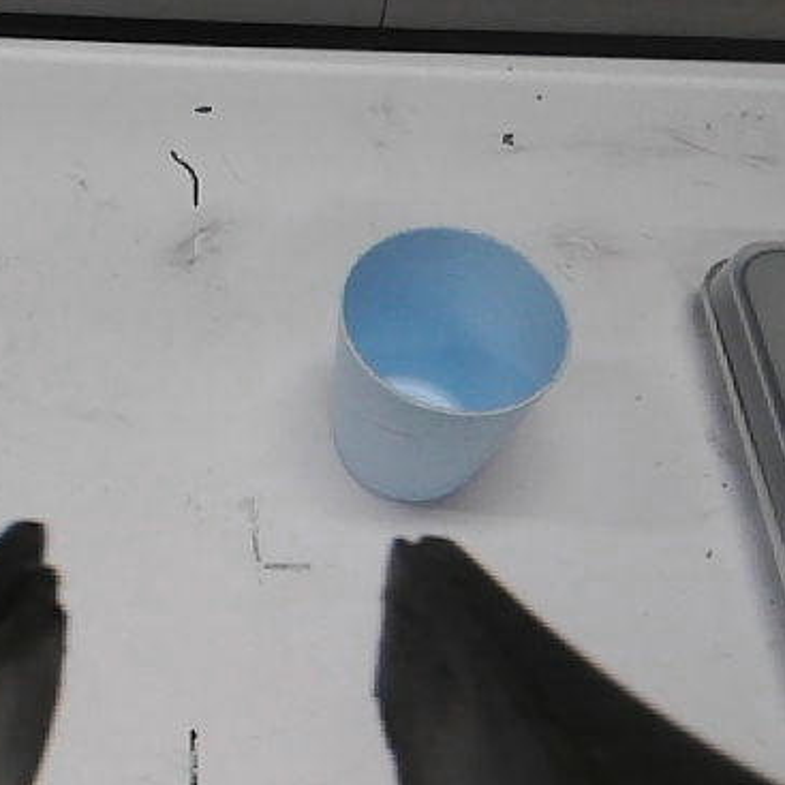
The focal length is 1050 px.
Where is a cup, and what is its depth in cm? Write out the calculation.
Location: (452, 341)
Opposite edges: (437, 497), (463, 231)
Span in pixels = sqrt((463 - 437)^2 + (497 - 231)^2) = 267 px
Real span ≈ 9.7 cm
Distance = focal length * real span / span in pixels = 1050 * 9.7 / 267 = 38.1 cm
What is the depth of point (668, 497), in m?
0.403
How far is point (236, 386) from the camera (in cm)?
41.9
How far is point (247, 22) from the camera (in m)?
0.527
